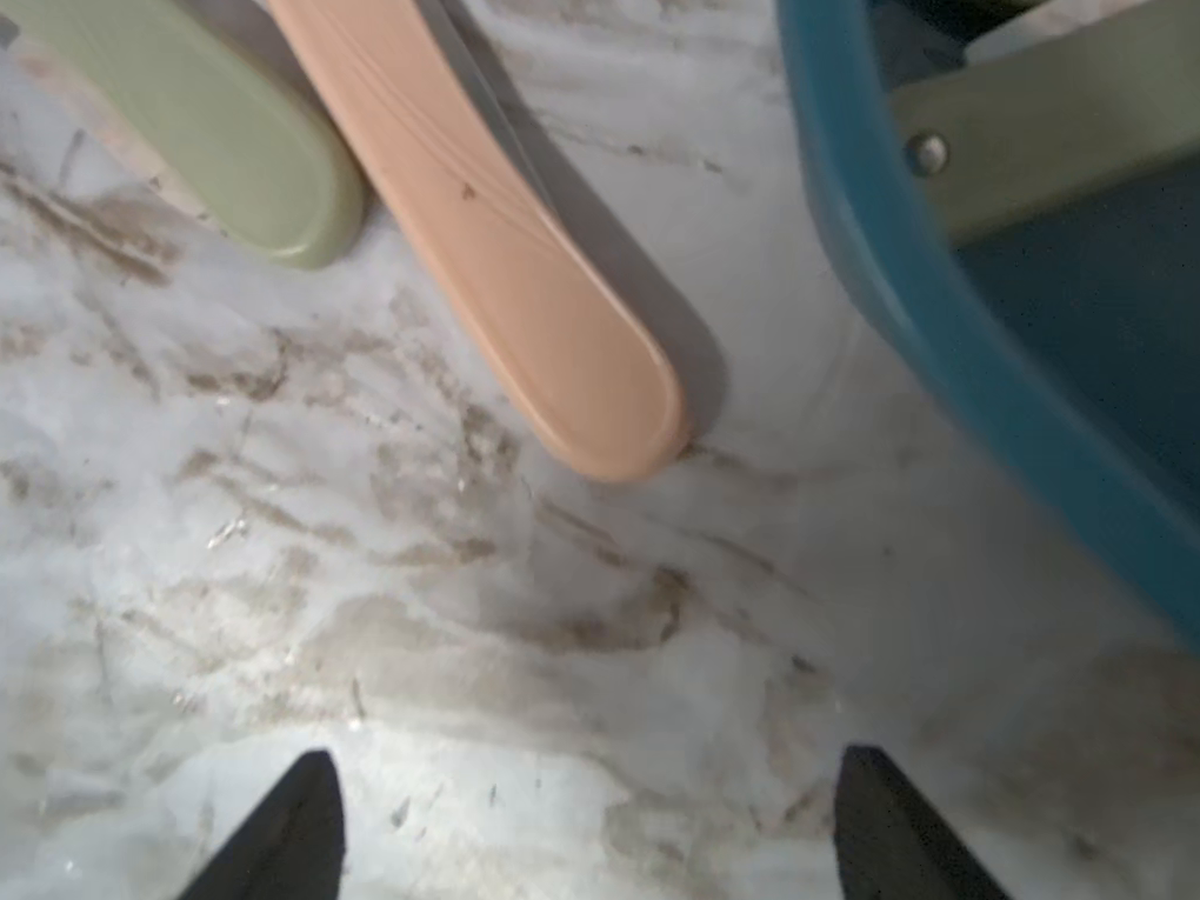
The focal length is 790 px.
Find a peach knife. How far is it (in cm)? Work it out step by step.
Position in the image: (581, 367)
Endpoints: (402, 226), (520, 150)
Apparent size = sqrt((520 - 402)**2 + (226 - 150)**2) = 140 px
True size ~ 2.1 cm
Distance = focal length * true size / apparent size = 790 * 2.1 / 140 = 11.8 cm
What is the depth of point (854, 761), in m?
0.091
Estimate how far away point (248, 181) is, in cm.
12.1
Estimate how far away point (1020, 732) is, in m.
0.117
